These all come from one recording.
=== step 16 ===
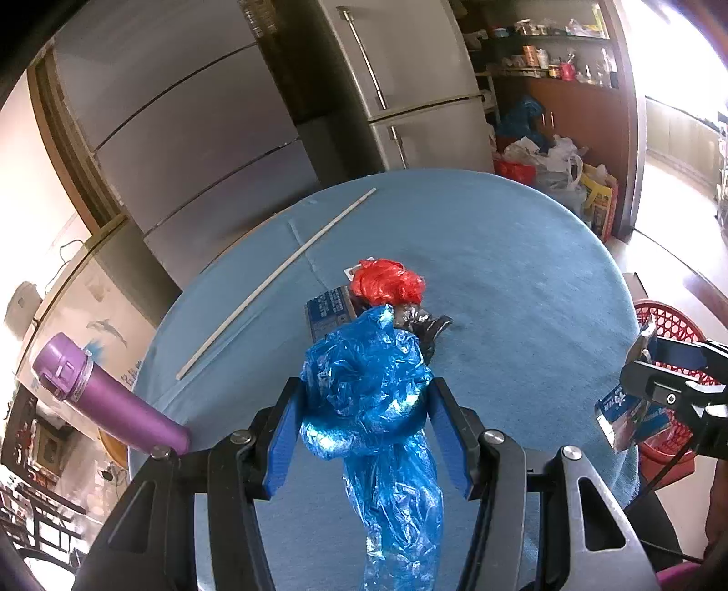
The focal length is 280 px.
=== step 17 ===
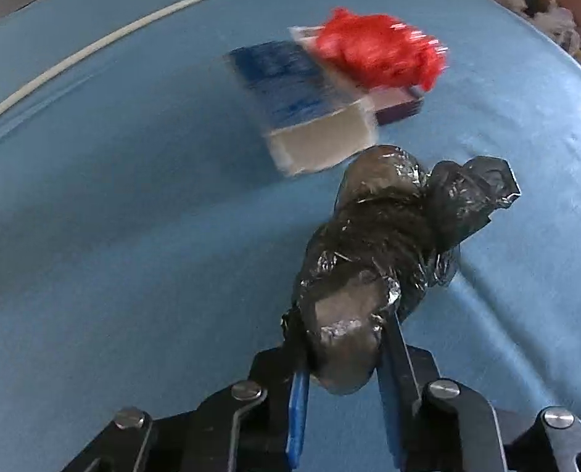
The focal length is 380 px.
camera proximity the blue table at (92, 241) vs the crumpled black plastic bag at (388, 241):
the crumpled black plastic bag
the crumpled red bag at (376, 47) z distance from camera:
0.19 m
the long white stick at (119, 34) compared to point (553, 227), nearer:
point (553, 227)
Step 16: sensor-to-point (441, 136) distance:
0.84 m
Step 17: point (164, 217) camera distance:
0.19 m
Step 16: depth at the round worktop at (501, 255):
0.33 m
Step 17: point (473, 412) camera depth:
0.07 m
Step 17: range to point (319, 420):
0.14 m
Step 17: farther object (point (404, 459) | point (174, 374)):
point (174, 374)
